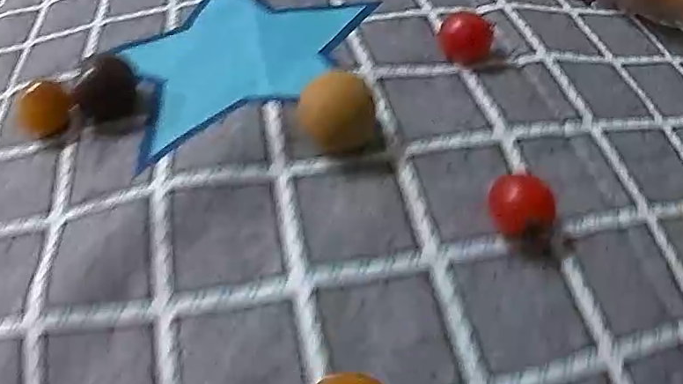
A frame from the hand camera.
Which side of the dark fruit located at (108, 87) would I tap, left or right as seen in the image, to move it closer to the tan fruit located at (336, 110)?
Answer: left
A guess about which side of the dark fruit located at (108, 87) the tan fruit located at (336, 110) is on turned out correct. Which side was guessed, left or right?
Answer: right
